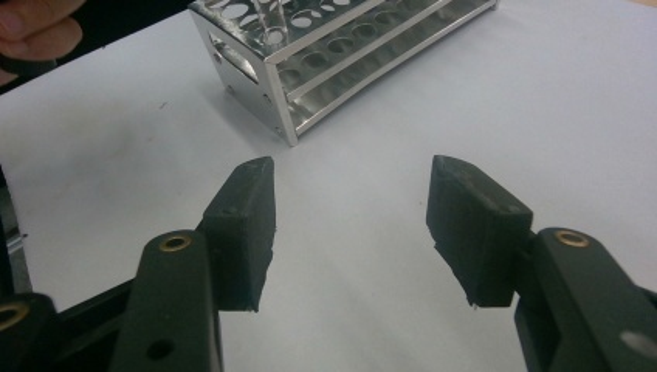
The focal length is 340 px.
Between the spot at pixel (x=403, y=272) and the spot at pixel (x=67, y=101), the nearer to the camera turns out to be the spot at pixel (x=403, y=272).
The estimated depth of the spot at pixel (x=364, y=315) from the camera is 170 millimetres.
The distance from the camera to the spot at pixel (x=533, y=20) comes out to 296 millimetres.
